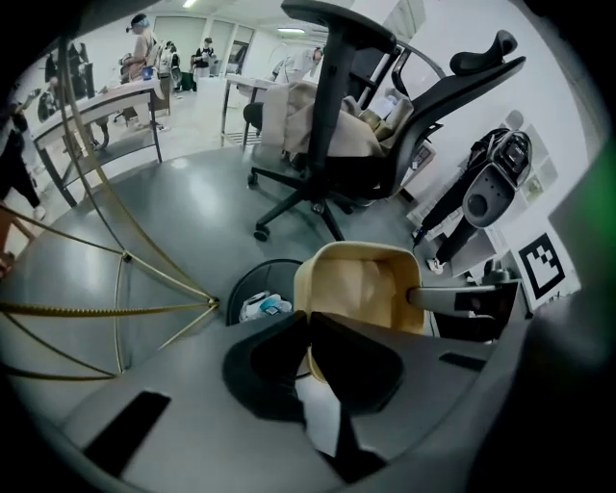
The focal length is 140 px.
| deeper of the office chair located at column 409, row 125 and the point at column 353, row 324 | the office chair located at column 409, row 125 |
